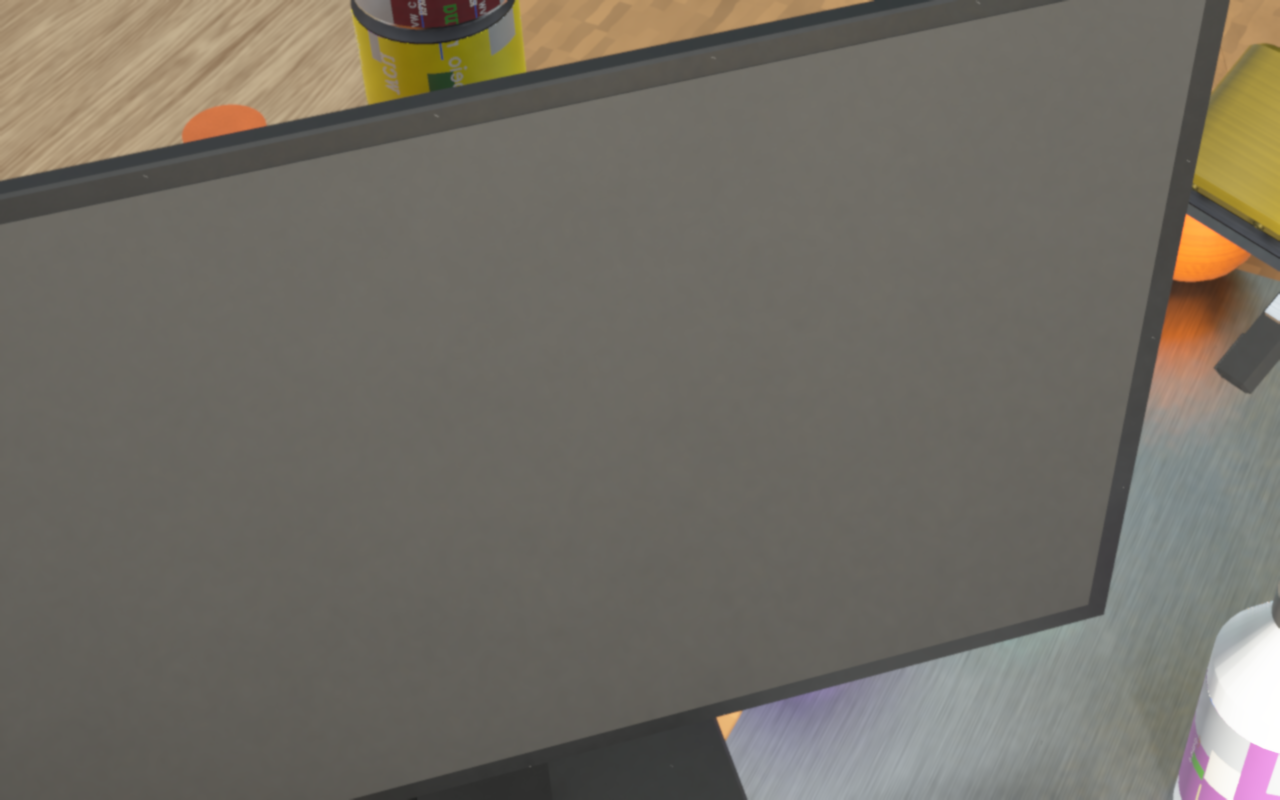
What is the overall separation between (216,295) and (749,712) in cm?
39.9

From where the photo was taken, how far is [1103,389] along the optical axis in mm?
736

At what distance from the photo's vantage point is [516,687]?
76.2cm

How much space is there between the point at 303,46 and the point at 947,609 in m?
2.189

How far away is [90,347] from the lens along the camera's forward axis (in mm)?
588

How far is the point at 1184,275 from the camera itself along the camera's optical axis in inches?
41.73

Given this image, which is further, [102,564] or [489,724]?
[489,724]

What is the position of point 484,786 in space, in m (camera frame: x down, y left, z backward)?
(0.159, 0.064, -0.820)

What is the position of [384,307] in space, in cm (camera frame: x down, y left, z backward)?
(-2.8, 7.8, -61.0)

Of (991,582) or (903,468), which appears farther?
(991,582)

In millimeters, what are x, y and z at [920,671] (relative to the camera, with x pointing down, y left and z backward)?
(124, -128, -915)

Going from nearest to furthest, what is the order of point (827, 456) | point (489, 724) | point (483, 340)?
point (483, 340) → point (827, 456) → point (489, 724)

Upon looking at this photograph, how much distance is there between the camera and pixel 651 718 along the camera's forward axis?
802 mm

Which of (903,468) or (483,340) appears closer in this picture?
(483,340)

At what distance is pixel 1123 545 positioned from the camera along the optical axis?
96.1cm

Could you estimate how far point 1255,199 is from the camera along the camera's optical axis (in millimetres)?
774

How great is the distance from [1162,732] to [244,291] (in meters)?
0.492

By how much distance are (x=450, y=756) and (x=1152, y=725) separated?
321 mm

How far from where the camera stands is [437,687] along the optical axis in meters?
0.749

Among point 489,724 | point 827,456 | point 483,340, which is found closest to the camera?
point 483,340

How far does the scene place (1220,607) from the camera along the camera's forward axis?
93.3 cm

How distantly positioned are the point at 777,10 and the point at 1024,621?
1.860ft

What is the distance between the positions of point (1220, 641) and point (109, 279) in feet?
1.499
